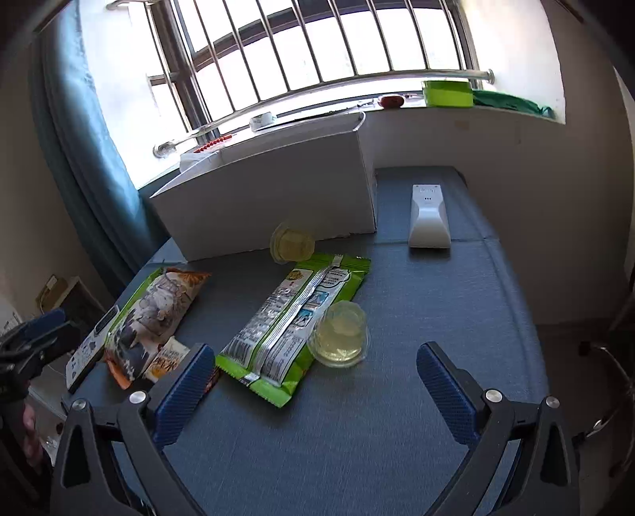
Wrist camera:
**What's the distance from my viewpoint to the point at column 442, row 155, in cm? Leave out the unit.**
37.8

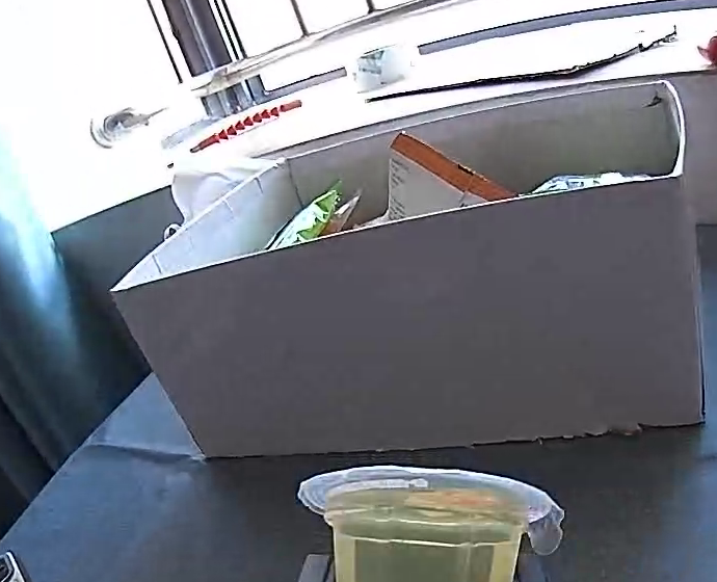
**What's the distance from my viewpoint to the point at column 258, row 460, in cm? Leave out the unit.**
35.3

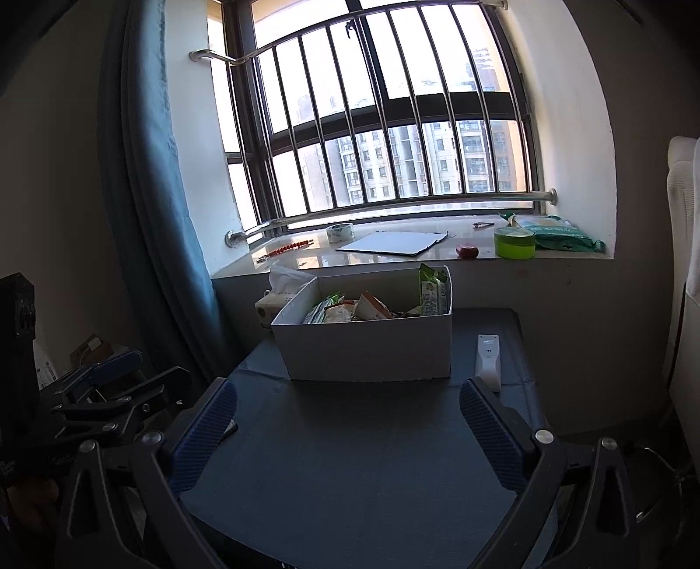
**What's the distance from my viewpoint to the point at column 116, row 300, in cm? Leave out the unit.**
76.9

